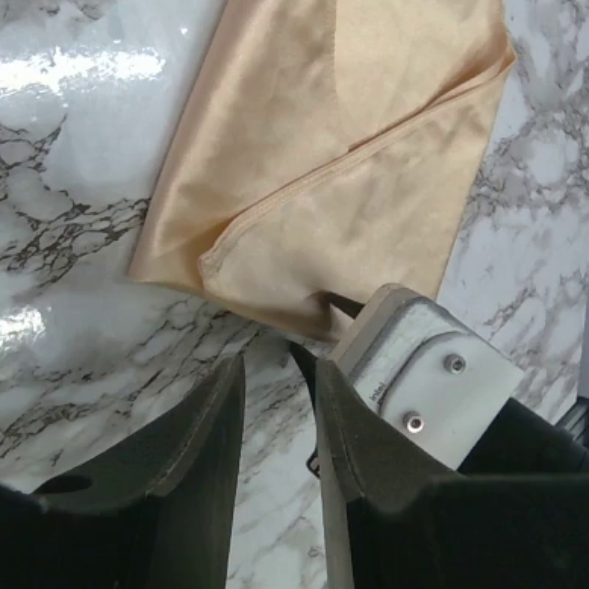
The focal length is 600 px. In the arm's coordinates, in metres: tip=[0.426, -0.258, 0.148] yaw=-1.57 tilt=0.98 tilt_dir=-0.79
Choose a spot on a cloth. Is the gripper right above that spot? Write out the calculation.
Cloth: at (332, 137)
Where the gripper would land: (54, 290)
Error right in the picture ≈ 0.158 m
Error up in the picture ≈ 0.060 m
Picture right, in the arm's axes = (cos(yaw), sin(yaw)) = (cos(-1.57), sin(-1.57)) = (0.001, -1.000)
Picture up, in the arm's axes = (-sin(yaw), cos(yaw)) = (1.000, 0.001)
Move = error right × picture right + error up × picture up = 0.158 × (0.001, -1.000) + 0.060 × (1.000, 0.001) = (0.060, -0.158) m
Goal = tip + move = (0.426, -0.258) + (0.060, -0.158) = (0.486, -0.416) m
Length of the move = √(0.060² + (-0.158)²) = 0.169 m
Lined up (within 0.02 m)? 0.169 ≥ 0.02, so no
